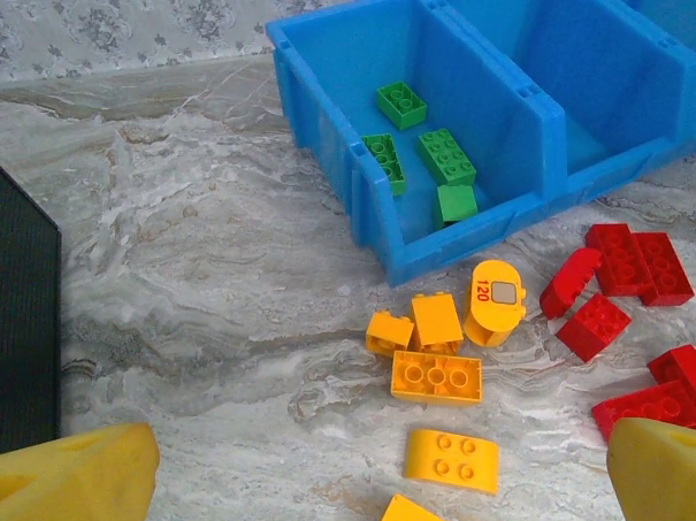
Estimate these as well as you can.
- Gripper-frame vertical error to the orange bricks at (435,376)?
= 138 mm down
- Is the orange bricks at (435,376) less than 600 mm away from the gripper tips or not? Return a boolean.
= true
